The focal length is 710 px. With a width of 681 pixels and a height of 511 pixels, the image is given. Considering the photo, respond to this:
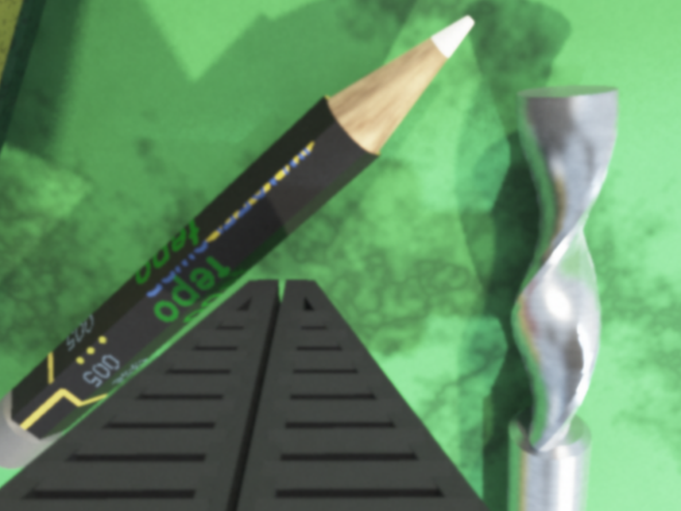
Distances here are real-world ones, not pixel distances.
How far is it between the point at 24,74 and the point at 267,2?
0.04 metres

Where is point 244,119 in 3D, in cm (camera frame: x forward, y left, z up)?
(9.9, 1.3, 1.9)

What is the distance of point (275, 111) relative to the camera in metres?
0.10

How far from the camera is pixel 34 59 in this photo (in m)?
0.10

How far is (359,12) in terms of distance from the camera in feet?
0.30

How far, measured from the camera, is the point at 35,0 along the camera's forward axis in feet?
0.29

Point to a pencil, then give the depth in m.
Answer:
(212, 252), 0.097 m

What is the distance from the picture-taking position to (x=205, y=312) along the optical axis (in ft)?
0.37

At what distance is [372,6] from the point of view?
90mm

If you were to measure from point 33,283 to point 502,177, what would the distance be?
74mm

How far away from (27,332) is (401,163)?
0.07 meters

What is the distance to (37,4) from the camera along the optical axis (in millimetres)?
90

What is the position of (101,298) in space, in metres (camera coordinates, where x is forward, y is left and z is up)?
(0.114, 0.038, -0.007)

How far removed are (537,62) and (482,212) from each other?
0.02 meters

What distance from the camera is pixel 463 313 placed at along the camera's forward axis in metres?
0.11
